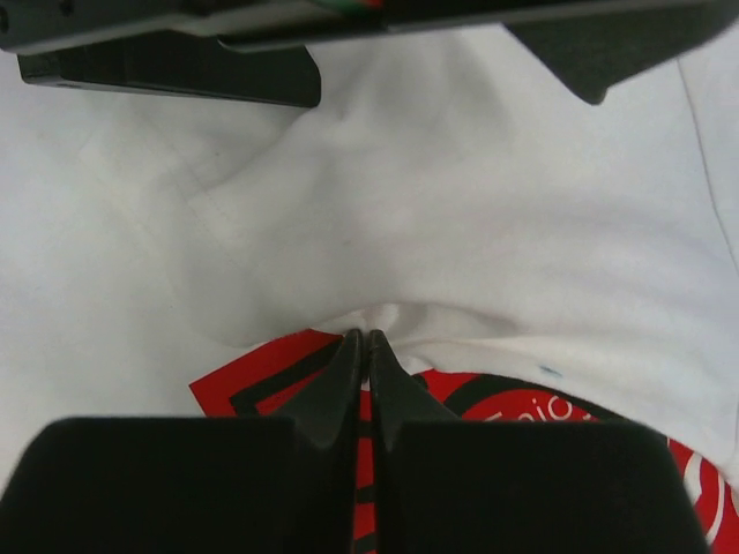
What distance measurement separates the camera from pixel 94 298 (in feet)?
0.51

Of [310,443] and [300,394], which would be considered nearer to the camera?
[310,443]

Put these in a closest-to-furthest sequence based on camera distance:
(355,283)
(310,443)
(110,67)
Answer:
1. (310,443)
2. (110,67)
3. (355,283)

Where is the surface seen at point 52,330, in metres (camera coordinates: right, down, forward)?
(-0.109, 0.017, 0.155)

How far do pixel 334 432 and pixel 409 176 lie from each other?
10.3 centimetres

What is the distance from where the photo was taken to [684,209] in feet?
0.51

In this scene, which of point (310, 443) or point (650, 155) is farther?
point (650, 155)

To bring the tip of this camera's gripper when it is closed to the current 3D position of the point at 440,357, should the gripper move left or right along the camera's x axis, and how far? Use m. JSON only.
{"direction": "right", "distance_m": 0.025}

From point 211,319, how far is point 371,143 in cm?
8.0

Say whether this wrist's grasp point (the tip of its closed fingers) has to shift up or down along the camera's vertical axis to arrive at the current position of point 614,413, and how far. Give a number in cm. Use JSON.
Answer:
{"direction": "down", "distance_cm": 2.6}

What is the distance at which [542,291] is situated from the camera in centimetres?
15.1

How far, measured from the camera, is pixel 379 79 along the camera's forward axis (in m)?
0.15

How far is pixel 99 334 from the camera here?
6.10 inches

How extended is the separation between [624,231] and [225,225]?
0.14 meters

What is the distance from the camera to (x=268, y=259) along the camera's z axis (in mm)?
153

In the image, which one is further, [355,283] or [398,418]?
[355,283]

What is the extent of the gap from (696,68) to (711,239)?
0.06m

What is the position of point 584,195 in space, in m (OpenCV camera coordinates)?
(0.074, -0.030, 0.155)

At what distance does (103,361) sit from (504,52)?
0.570ft

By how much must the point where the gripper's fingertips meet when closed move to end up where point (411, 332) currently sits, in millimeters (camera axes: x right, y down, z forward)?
(15, -2, 5)

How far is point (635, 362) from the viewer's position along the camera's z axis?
0.505 feet

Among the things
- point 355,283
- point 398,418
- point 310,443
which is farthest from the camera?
point 355,283

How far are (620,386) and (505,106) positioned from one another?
103mm

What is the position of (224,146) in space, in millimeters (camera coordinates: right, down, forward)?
(-49, -46, 154)

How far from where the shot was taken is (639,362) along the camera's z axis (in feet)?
0.51

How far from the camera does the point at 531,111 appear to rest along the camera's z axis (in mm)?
154

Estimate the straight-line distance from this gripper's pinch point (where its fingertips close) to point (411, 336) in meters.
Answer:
0.02
